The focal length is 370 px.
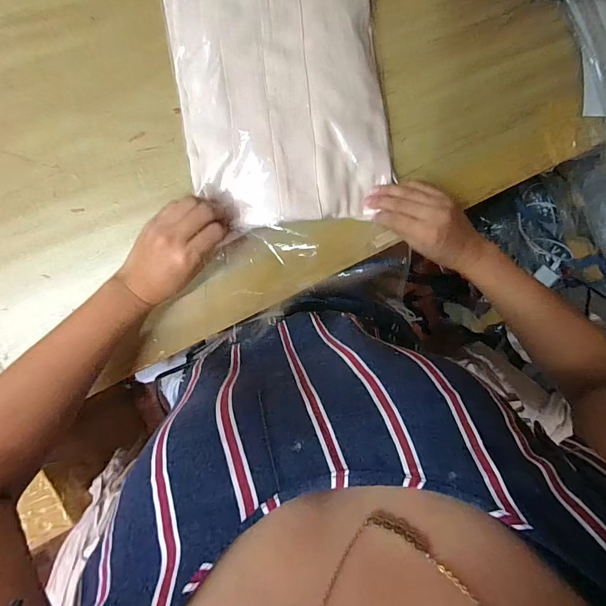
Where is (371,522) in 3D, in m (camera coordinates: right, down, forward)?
(0.033, 0.098, 0.178)

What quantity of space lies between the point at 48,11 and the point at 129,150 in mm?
146

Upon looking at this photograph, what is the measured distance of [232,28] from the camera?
337mm

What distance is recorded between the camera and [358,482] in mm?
189

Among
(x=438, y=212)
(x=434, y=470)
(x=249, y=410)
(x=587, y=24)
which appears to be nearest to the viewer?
(x=434, y=470)

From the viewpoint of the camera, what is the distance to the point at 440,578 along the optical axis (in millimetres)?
155

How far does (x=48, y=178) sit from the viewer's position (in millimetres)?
375

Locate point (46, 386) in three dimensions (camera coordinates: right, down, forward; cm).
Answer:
(-19.0, 6.0, 31.4)

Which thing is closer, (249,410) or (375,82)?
(249,410)

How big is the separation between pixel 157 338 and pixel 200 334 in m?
0.042

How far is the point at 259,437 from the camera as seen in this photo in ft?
0.684

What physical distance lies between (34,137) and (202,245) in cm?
20.2

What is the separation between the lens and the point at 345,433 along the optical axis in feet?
0.670

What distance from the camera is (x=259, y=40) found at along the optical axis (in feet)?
1.117

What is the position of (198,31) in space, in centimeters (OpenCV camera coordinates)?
(-9.8, -25.9, 33.9)

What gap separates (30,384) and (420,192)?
365 mm

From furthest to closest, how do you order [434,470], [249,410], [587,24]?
1. [587,24]
2. [249,410]
3. [434,470]

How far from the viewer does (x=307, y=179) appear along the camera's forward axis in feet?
1.204

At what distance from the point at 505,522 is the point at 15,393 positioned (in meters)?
0.329

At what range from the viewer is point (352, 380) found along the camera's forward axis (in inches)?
9.38

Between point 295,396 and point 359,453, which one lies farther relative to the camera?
point 295,396

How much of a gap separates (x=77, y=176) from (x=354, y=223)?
27.6 cm

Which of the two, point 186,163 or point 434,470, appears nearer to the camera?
point 434,470
